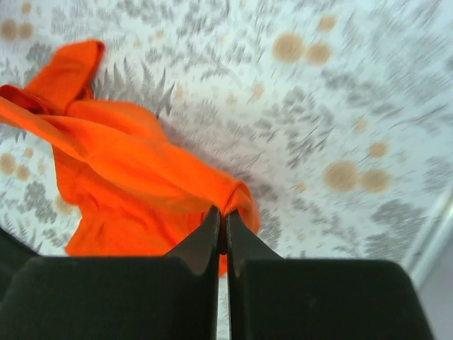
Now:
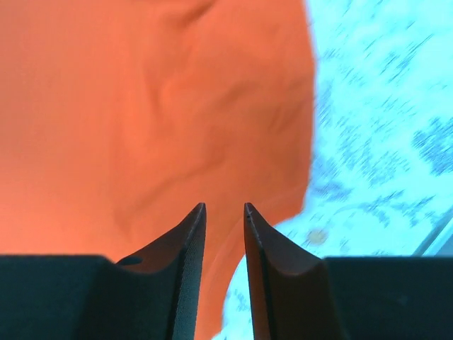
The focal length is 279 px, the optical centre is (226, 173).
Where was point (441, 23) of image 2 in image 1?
out of view
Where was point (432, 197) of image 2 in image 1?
out of view
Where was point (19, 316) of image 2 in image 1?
on the gripper
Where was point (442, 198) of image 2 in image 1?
out of view
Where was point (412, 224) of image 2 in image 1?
out of view
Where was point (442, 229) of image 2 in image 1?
out of view
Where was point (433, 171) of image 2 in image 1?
out of view
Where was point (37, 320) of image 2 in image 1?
on the gripper
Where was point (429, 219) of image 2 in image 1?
out of view
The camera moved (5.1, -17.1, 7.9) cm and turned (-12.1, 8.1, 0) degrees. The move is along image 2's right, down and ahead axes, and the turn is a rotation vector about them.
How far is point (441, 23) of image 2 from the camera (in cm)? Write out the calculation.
In image 1: out of view, so can't triangulate
Depth ≈ 21.6 cm
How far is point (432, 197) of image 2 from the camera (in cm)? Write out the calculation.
In image 1: out of view, so can't triangulate
Depth ≈ 24.9 cm
